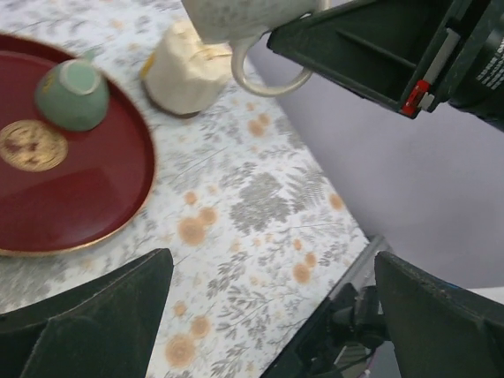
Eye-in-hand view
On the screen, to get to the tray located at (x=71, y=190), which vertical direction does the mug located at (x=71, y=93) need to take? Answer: down
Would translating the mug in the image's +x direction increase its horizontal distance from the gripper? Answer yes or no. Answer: no
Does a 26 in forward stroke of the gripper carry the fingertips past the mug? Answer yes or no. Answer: yes
